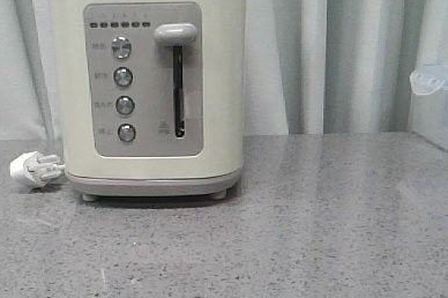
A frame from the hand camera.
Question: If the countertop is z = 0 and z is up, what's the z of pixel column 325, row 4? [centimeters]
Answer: about 14.4 cm

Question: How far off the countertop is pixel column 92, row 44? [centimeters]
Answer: about 12.8 cm

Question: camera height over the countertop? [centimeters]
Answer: about 16.1 cm

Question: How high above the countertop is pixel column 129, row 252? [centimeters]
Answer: about 0.0 cm

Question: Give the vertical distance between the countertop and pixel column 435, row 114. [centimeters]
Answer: about 3.5 cm

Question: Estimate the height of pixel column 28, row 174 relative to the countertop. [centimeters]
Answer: about 1.8 cm

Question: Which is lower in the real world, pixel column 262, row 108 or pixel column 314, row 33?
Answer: pixel column 262, row 108

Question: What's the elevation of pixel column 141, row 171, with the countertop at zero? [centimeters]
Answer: about 3.4 cm

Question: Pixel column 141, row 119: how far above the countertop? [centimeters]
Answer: about 7.4 cm

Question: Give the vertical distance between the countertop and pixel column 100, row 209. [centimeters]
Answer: about 0.0 cm

